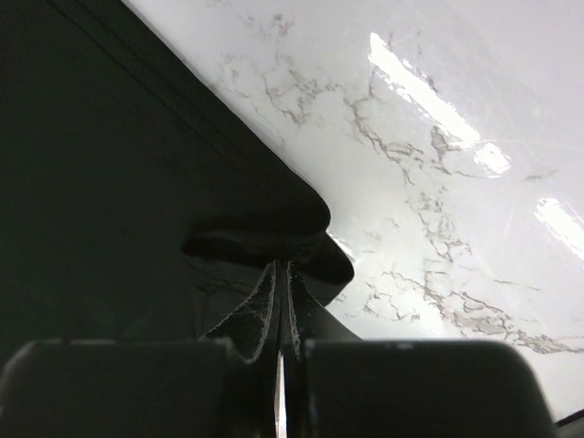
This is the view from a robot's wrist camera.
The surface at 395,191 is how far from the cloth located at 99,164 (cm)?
Somewhere around 12 centimeters.
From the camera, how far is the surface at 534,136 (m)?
About 0.13 meters from the camera.
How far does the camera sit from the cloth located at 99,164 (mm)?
Estimated at 148 millimeters.
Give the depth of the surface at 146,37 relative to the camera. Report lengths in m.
0.12 meters, roughly.
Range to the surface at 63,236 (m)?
Estimated at 0.17 meters.
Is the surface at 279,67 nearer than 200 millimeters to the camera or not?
yes
